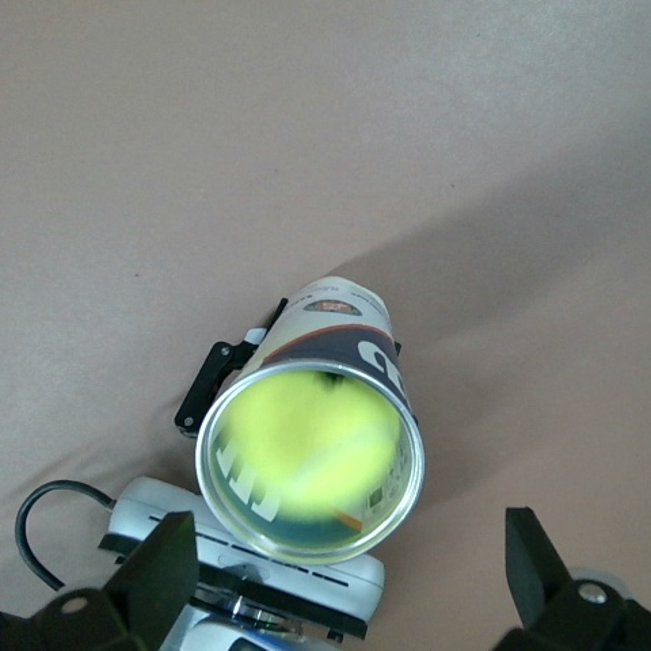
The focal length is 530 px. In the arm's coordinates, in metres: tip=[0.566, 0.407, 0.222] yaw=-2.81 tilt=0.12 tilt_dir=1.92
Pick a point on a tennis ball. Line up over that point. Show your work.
Tennis ball: pixel (316, 433)
Where the gripper would land: (357, 456)
Error right in the image ≈ -0.016 m
Error up in the image ≈ 0.010 m
Image right, in the arm's axes = (cos(yaw), sin(yaw)) = (cos(-2.81), sin(-2.81)) = (-0.946, -0.326)
Image up, in the arm's axes = (-sin(yaw), cos(yaw)) = (0.326, -0.946)
Move = error right × image right + error up × image up = -0.016 × (-0.946, -0.326) + 0.010 × (0.326, -0.946) = (0.018, -0.004) m
Goal = tip + move = (0.566, 0.407) + (0.018, -0.004) = (0.584, 0.403) m
Distance to move = √(0.018² + (-0.004)²) = 0.018 m
Lined up already (within 0.02 m)? 0.018 < 0.02, so yes
